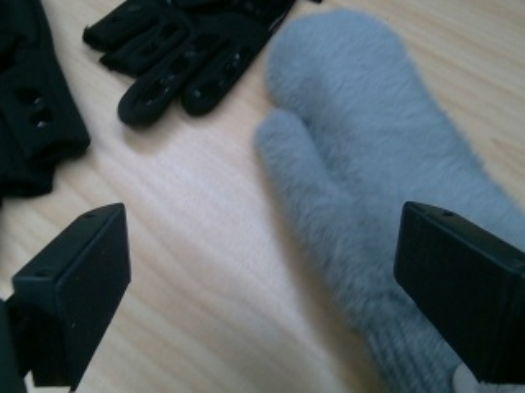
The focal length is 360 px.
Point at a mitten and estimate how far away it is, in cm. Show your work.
Position in the image: (378, 187)
Endpoints: (304, 246), (469, 147)
Span in pixels = √((469 − 304)² + (246 − 147)²) = 192 px
Real span ≈ 8.4 cm
Distance from the camera = focal length × real span ÷ span in pixels = 360 × 8.4 ÷ 192 = 15.8 cm
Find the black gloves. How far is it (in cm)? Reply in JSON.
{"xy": [186, 49], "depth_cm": 19.7}
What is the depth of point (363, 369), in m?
0.140
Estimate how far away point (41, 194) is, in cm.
16.8
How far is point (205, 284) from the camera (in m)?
0.153
